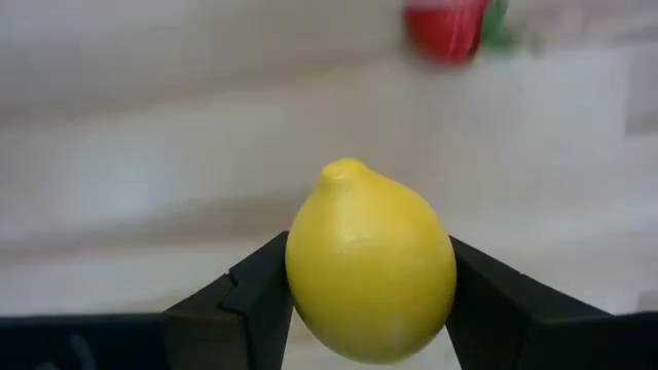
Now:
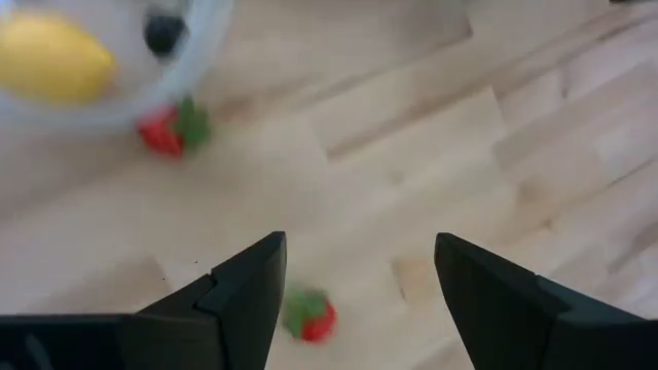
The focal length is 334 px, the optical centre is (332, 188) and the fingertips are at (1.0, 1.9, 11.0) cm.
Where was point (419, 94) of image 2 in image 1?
out of view
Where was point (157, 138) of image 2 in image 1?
[453, 27]
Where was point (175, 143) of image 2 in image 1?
[467, 43]
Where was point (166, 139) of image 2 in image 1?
[462, 32]
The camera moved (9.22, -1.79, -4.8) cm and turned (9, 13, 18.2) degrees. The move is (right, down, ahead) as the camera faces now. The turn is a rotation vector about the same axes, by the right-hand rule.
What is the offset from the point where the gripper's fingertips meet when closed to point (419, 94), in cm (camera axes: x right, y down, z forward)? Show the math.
Same point in image 1: out of view, so can't triangulate
Depth by eye ≈ 28.3 cm
Right of the camera = (x − centre x) × depth / focal length = (419 − 332) × 28.3 / 334 = 7.4 cm
Down from the camera = (y − centre y) × depth / focal length = (94 − 188) × 28.3 / 334 = -8.0 cm
Offset = (right, down, depth) − fingertips = (7.4, -8.0, 28.3) − (1.0, 1.9, 11.0) = (6.4, -9.9, 17.3) cm
Would the fingertips close on that exact spot? no
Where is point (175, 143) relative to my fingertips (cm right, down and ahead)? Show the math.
Same point in image 1: (467, 43)
Lens distortion: small
Without the rotation = (467, 43) rotated by (-9, -13, -18.2) degrees = (343, 87)
Disparity in x = 343 − 175 = 168 px
Pixels from centre = 343 − 332 = 11 px
Depth = (focal length × move right − pixels from centre × move ahead) / disparity = (334 × 9.22 − 11 × (-4.8)) / 168 = (3079.48 − (-52.8)) / 168 = 3132.28 / 168 = 18.6 cm
Right of the camera = (x − centre x) × depth / focal length = (175 − 332) × 18.6 / 334 = -8.7 cm
Down from the camera = (y − centre y) × depth / focal length = (143 − 188) × 18.6 / 334 = -2.5 cm
Offset = (right, down, depth) − fingertips = (-8.7, -2.5, 18.6) − (1.0, 1.9, 11.0) = (-9.7, -4.4, 7.6) cm
Would the fingertips close on that exact spot? no
